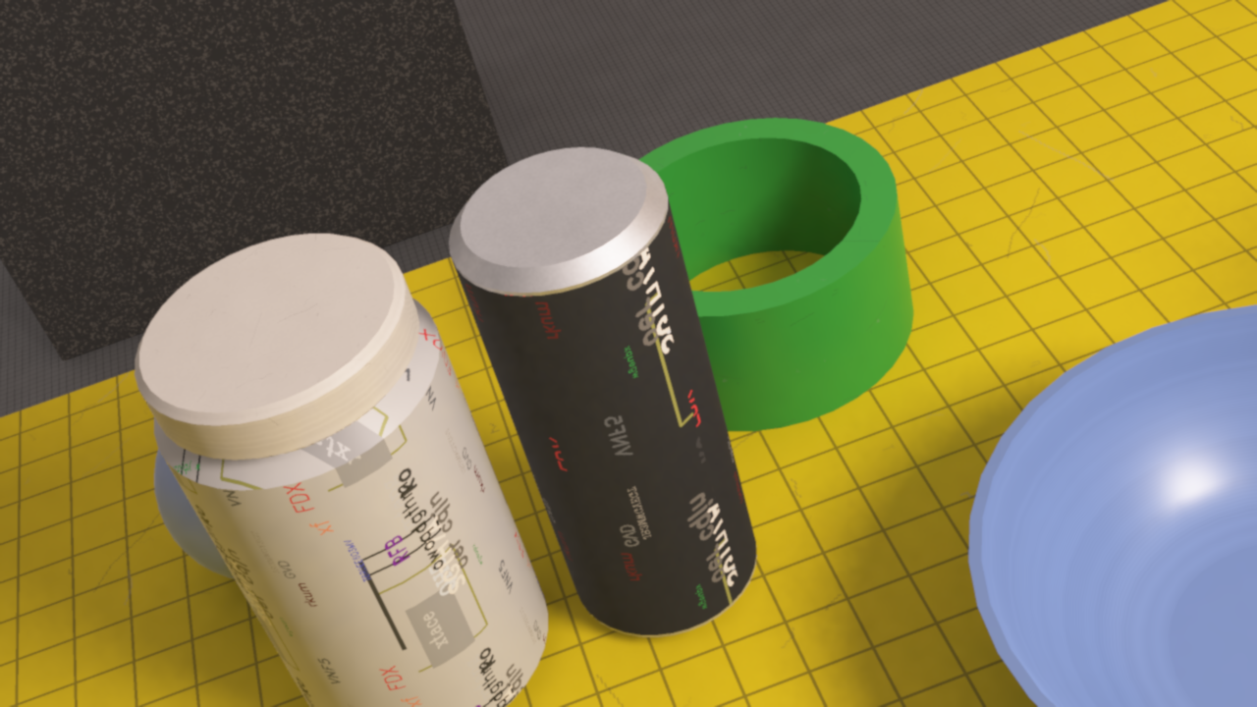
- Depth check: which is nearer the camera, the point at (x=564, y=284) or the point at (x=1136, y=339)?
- the point at (x=564, y=284)
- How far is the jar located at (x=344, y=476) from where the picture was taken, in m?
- 0.372 metres
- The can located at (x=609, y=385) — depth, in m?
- 0.388 metres
